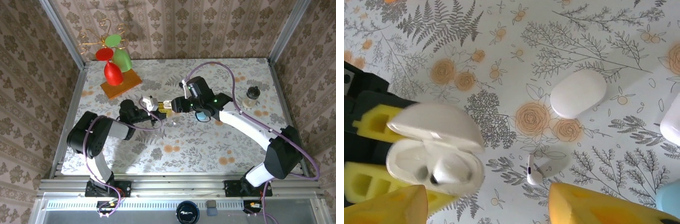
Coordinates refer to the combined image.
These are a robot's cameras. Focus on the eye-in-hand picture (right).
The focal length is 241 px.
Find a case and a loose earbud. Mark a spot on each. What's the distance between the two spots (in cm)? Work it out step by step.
Case: at (437, 135), depth ≈ 10.8 cm
Loose earbud: at (534, 172), depth ≈ 25.6 cm
Difference across the image ≈ 9.4 cm
Depth difference = 25.6 - 10.8 = 14.8 cm
Total distance = sqrt(difference across the image^2 + depth difference^2) = sqrt(9.4^2 + 14.8^2) = 17.5 cm
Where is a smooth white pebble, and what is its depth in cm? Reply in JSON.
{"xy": [579, 93], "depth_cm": 24.6}
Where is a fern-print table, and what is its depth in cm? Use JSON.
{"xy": [581, 30], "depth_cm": 29.0}
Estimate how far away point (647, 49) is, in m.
0.258
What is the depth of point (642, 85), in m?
0.251
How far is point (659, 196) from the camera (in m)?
0.209
